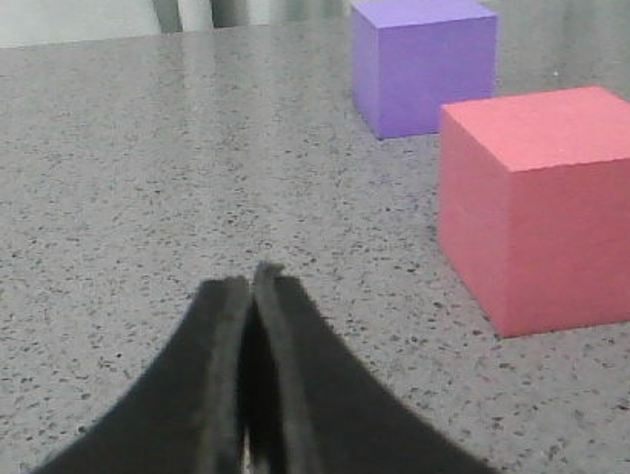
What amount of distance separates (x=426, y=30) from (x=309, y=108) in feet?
0.309

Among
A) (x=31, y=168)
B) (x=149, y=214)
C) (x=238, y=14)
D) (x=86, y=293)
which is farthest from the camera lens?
(x=238, y=14)

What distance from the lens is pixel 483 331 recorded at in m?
0.255

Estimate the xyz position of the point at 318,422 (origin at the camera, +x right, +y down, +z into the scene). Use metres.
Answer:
(0.000, 0.018, 0.078)

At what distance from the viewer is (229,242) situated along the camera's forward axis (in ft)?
1.017

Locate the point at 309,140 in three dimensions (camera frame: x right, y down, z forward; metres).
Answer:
(-0.003, -0.051, 0.398)

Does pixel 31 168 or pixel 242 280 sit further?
pixel 31 168

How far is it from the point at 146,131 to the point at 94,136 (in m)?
0.030

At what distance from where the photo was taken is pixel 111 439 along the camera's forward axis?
7.3 cm

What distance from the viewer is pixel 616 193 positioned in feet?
0.766

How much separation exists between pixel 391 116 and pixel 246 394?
30.2 centimetres

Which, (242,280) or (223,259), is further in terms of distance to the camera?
(223,259)

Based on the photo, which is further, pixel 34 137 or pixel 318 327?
pixel 34 137

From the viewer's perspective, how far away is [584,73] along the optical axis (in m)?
0.470

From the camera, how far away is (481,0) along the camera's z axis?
0.659m

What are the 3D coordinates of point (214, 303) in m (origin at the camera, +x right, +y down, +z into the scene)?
(-0.014, 0.009, 0.106)

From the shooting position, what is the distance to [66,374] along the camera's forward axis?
0.241 meters

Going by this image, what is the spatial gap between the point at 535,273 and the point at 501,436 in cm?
5.3

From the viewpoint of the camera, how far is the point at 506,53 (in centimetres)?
51.5

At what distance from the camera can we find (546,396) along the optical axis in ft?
0.753

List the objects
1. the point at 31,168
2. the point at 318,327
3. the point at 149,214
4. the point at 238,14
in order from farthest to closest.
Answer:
the point at 238,14, the point at 31,168, the point at 149,214, the point at 318,327

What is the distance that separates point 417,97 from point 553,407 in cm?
20.0

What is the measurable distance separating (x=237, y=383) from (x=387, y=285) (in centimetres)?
19.0
